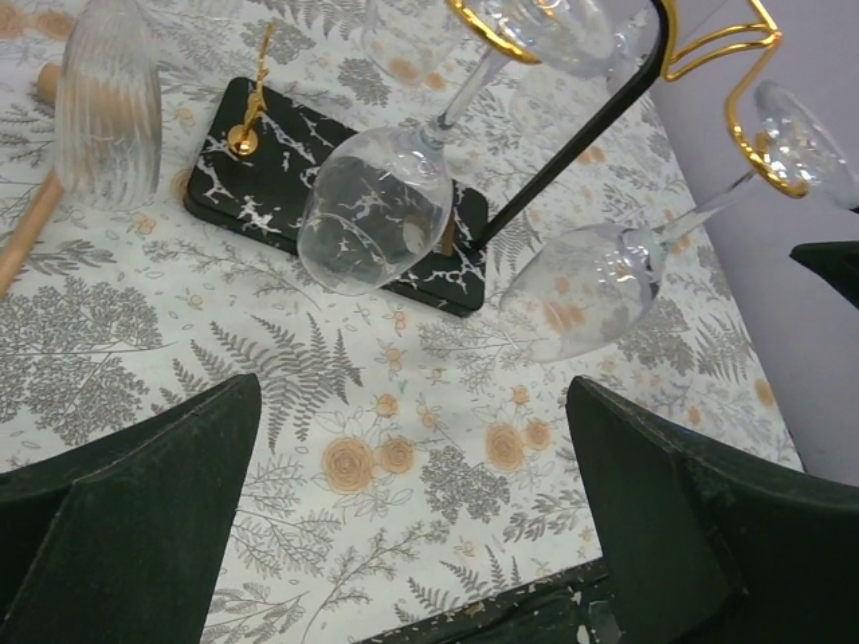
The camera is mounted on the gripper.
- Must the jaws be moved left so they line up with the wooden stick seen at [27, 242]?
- yep
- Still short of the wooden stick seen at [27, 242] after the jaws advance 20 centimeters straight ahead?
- nope
